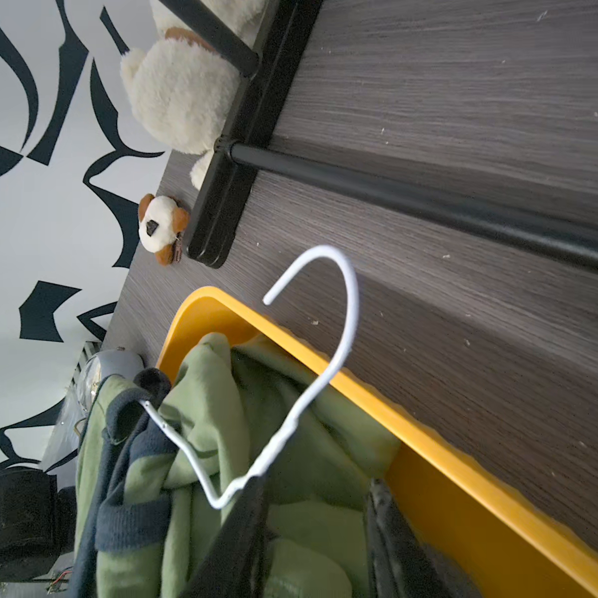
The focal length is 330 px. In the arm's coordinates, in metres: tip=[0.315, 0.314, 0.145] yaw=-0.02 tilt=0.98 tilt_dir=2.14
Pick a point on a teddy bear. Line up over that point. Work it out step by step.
Teddy bear: at (162, 217)
Where the gripper would land: (469, 453)
Offset right in the image ≈ -0.350 m
Offset up in the image ≈ 0.246 m
Image right, in the arm's axes = (cos(yaw), sin(yaw)) = (cos(-0.02), sin(-0.02)) = (1.000, -0.020)
Image up, in the arm's axes = (-sin(yaw), cos(yaw)) = (0.020, 1.000)
Move = offset right · image right + offset up · image up = -0.350 · (1.000, -0.020) + 0.246 · (0.020, 1.000) = (-0.345, 0.253) m
New position = tip + move = (0.315, 0.314) + (-0.345, 0.253) = (-0.030, 0.567) m
Distance to move = √((-0.345)² + 0.253²) = 0.428 m
Already lined up (within 0.02 m)? 0.428 ≥ 0.02, so no
